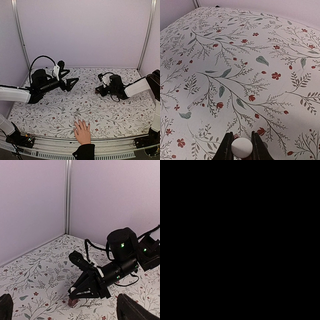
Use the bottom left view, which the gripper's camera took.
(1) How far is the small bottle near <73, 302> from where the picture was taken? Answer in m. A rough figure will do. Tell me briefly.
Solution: It's 0.33 m away.
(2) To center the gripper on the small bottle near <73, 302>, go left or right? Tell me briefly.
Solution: The small bottle near <73, 302>? right.
